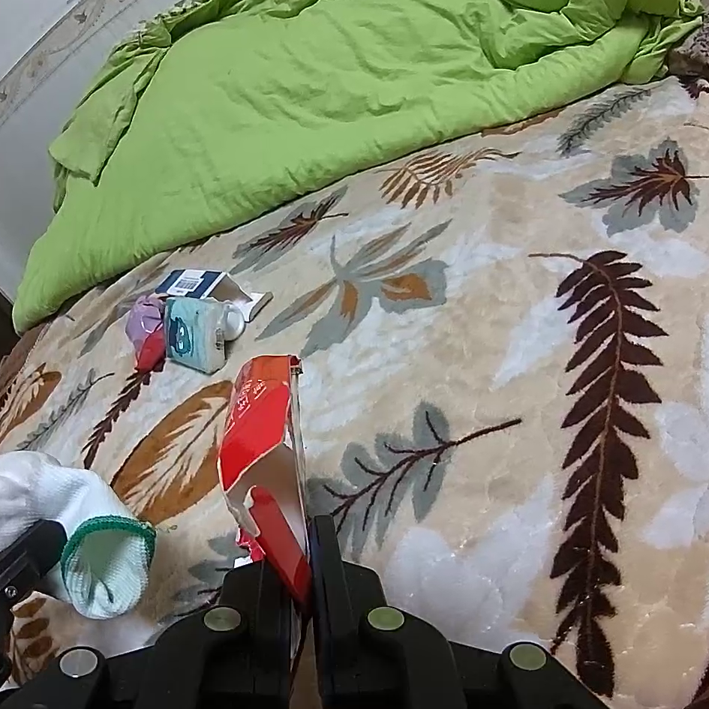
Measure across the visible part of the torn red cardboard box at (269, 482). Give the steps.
True span ≈ 1.7 cm
Edge pixels: (221, 485), (303, 481)
Span in pixels = sqrt((303 - 221)^2 + (485 - 481)^2) = 82 px
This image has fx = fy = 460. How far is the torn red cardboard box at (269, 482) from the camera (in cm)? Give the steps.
Depth = focal length * true span / span in pixels = 460 * 1.7 / 82 = 9.5 cm
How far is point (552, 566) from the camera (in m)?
0.142
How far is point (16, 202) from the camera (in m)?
1.014
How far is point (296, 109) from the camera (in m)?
0.553
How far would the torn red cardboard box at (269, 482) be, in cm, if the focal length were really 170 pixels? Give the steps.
Depth = focal length * true span / span in pixels = 170 * 1.7 / 82 = 3.5 cm
